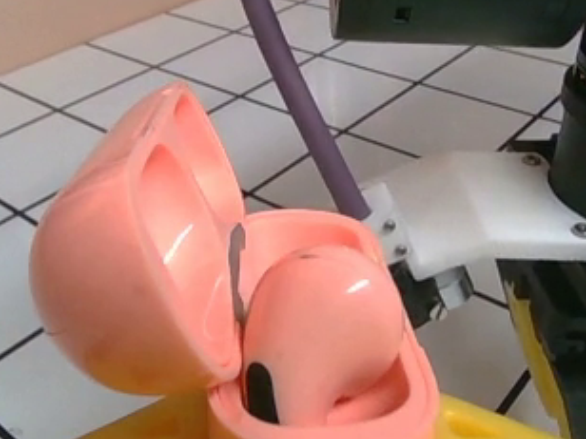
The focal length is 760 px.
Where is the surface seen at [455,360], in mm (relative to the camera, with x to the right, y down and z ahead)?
(74, 64, 349)

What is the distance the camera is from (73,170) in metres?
0.502

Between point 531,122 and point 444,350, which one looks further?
point 531,122

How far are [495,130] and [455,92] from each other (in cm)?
6.4

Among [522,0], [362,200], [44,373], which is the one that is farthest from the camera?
[44,373]

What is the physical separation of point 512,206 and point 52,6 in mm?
548

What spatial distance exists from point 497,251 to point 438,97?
15.04 inches

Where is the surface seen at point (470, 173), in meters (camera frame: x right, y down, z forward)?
(0.055, -0.014, 0.232)

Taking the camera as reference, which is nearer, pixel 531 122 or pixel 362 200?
pixel 362 200

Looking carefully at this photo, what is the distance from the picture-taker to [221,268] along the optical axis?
0.247ft

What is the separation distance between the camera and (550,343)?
0.703 ft

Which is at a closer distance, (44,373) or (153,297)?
(153,297)

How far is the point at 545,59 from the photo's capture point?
621 millimetres

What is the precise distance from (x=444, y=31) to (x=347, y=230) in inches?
4.02

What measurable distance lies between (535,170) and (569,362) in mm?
60

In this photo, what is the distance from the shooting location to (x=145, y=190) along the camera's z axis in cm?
6.7

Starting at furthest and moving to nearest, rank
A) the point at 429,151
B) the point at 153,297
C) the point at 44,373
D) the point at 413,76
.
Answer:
the point at 413,76
the point at 429,151
the point at 44,373
the point at 153,297

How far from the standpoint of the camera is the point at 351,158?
0.500 m

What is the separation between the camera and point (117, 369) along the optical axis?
0.208 feet

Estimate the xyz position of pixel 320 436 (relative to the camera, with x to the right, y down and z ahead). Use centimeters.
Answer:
(0.2, 1.8, 6.4)

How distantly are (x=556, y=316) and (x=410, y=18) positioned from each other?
94 millimetres

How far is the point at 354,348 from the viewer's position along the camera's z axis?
6.9 centimetres

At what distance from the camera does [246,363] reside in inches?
2.78
